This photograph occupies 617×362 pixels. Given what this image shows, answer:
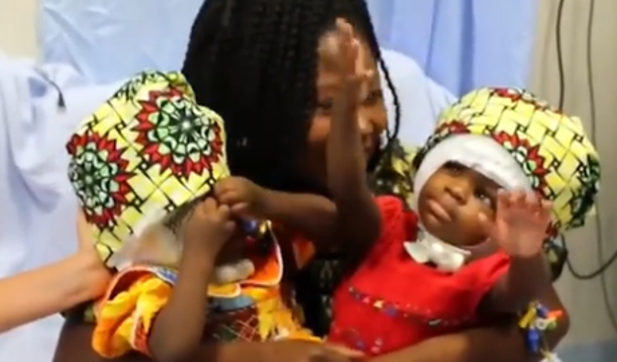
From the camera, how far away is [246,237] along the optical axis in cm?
106

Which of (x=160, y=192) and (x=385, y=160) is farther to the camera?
(x=385, y=160)

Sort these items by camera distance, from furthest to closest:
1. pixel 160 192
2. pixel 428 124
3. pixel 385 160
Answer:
pixel 428 124 > pixel 385 160 > pixel 160 192

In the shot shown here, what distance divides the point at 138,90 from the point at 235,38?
0.47 ft

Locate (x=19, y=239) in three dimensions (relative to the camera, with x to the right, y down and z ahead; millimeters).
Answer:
(-446, 90, 1669)

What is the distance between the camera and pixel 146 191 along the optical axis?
0.98 m

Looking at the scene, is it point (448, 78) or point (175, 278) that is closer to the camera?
point (175, 278)

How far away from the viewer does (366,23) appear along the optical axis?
116 centimetres

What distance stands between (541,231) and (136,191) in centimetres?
36

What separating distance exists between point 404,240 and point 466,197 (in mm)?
86

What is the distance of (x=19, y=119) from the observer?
1631 millimetres

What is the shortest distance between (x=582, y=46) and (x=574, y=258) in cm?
46

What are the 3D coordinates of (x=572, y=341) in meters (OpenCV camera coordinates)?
(0.58, 0.35, 2.41)

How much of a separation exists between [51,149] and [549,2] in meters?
1.00

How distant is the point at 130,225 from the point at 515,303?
366 millimetres

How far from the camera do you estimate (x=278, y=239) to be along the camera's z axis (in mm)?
1126

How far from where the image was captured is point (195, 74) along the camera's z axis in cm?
115

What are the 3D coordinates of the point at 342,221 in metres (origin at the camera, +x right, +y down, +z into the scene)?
(0.03, 0.04, 1.07)

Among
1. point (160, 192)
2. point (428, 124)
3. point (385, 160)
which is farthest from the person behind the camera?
point (428, 124)

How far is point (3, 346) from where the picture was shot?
157cm

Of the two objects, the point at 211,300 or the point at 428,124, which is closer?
the point at 211,300

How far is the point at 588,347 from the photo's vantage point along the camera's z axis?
2.41m

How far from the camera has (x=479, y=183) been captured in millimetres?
1053
